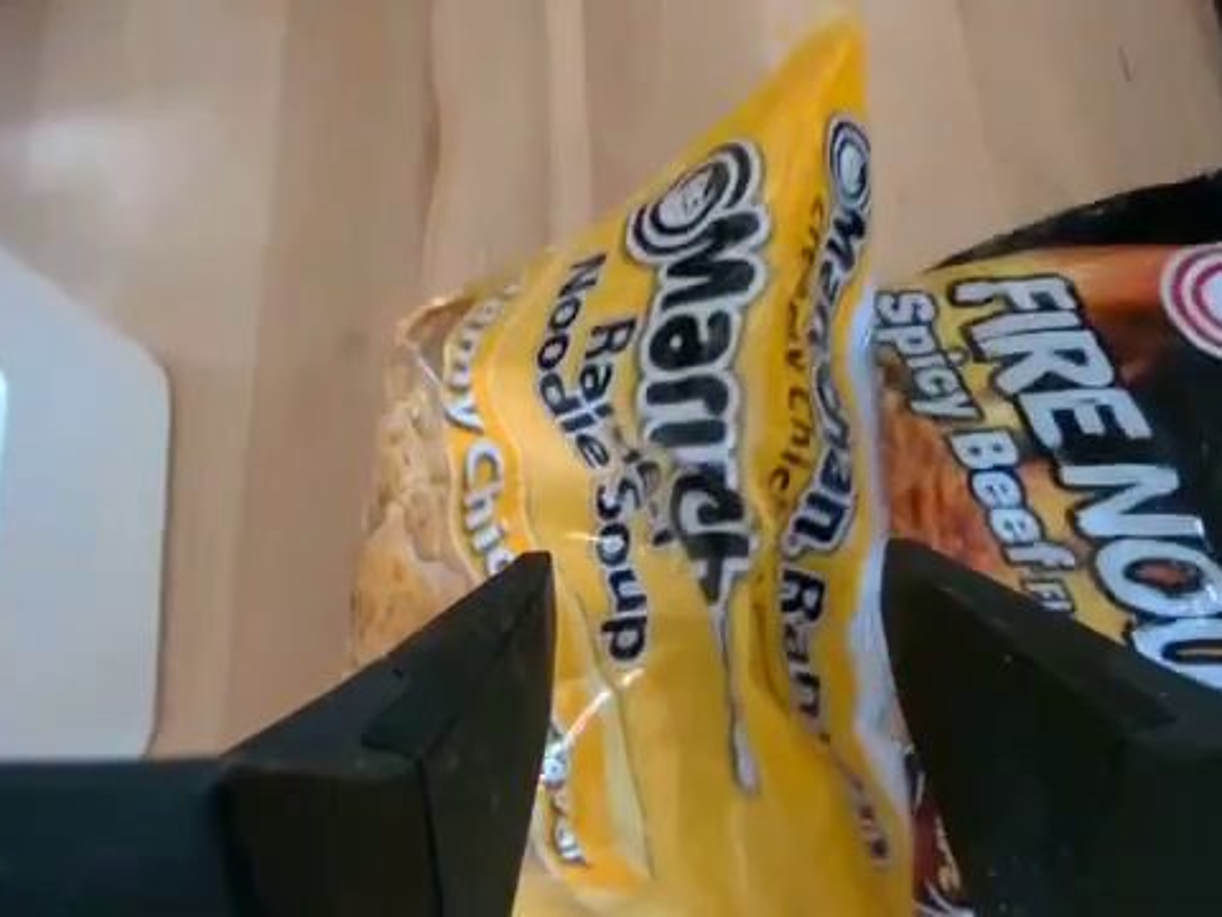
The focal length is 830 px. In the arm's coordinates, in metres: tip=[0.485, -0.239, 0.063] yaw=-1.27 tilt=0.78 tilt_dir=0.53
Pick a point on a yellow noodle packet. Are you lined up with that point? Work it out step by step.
Yellow noodle packet: pixel (678, 510)
Going straight down, the gripper lands at: (705, 596)
Offset right in the image ≈ -0.003 m
Offset up in the image ≈ 0.011 m
Image right, in the arm's axes = (cos(yaw), sin(yaw)) = (cos(-1.27), sin(-1.27)) = (0.296, -0.955)
Image up, in the arm's axes = (-sin(yaw), cos(yaw)) = (0.955, 0.296)
Move = offset right × image right + offset up × image up = -0.003 × (0.296, -0.955) + 0.011 × (0.955, 0.296) = (0.010, 0.006) m
Goal = tip + move = (0.485, -0.239) + (0.010, 0.006) = (0.495, -0.233) m
Distance to move = √(0.010² + 0.006²) = 0.012 m
Lined up (within 0.02 m)? 0.012 < 0.02, so yes
